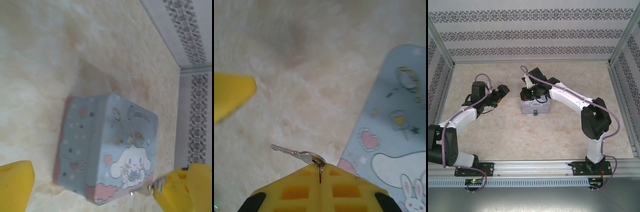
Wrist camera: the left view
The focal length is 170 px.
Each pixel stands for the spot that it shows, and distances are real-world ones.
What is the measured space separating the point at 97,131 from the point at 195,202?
12.7cm

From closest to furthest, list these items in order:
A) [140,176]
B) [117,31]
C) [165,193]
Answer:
[165,193]
[140,176]
[117,31]

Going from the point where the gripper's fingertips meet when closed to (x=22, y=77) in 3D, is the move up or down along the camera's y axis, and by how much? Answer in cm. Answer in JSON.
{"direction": "up", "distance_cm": 6.7}

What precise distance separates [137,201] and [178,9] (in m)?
0.543

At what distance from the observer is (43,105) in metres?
0.218

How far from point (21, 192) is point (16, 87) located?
137 millimetres

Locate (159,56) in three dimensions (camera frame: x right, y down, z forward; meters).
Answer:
(0.175, -0.160, 0.562)

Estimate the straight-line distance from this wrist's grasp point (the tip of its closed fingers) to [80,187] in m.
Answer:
0.121

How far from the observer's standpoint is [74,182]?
0.203 metres

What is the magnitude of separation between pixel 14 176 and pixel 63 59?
0.633 ft

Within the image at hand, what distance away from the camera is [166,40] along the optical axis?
25.77 inches

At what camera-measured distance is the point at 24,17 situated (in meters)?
0.199

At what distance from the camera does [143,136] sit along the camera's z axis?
0.278 meters

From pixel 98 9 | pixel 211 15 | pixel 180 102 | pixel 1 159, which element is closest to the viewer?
pixel 1 159

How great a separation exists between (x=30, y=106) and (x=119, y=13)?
0.904 feet

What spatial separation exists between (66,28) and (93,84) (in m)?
0.095

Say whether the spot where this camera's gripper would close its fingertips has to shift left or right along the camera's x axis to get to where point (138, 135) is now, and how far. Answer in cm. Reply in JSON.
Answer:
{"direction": "right", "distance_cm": 4.6}

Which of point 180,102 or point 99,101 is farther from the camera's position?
point 180,102

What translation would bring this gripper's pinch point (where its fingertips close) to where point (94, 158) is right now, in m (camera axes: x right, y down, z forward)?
(-0.015, 0.023, 0.099)

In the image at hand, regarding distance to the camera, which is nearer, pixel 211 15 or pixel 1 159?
pixel 1 159

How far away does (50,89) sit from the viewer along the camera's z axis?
8.91 inches

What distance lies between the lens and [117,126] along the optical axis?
21.6 centimetres

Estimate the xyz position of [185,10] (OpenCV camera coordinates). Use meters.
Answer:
(0.233, -0.281, 0.503)

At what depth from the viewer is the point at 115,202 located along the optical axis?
13.69 inches

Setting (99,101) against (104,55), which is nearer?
(99,101)

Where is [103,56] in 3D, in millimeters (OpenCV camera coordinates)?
(-5, -90, 318)

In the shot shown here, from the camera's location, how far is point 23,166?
85 millimetres
